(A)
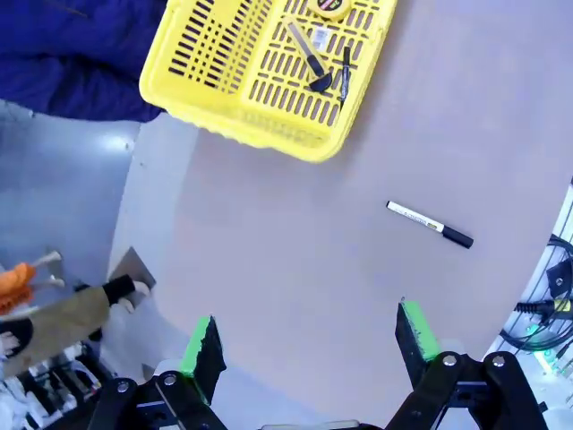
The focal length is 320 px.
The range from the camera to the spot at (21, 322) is 1.075 meters.
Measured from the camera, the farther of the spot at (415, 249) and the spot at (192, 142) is the spot at (192, 142).
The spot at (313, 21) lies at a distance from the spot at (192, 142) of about 1.269 meters.
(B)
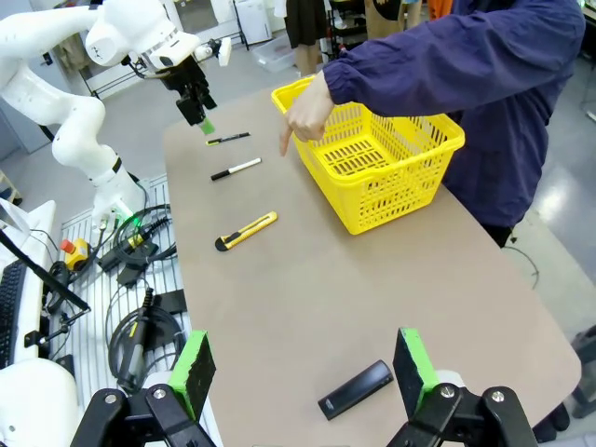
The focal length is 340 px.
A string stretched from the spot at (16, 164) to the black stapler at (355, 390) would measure 5.052 meters.
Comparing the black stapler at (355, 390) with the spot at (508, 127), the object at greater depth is the spot at (508, 127).
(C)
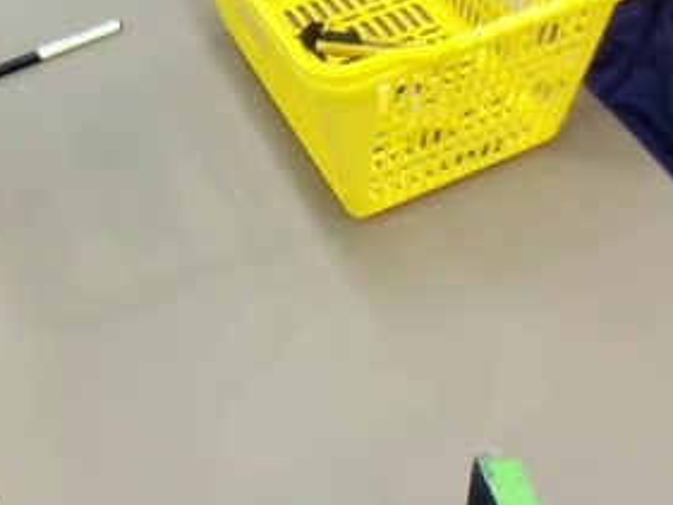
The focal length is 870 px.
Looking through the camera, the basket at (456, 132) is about 0.609 meters away.
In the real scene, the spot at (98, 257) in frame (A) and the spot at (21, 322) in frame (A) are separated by 0.941 meters, point to point.
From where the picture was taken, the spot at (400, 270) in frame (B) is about 0.593 meters away.
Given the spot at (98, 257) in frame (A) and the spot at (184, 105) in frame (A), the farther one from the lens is the spot at (98, 257) in frame (A).
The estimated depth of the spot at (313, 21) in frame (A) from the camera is 0.447 meters.
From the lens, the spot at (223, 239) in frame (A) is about 0.552 meters away.
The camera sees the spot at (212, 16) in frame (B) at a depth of 3.539 meters.
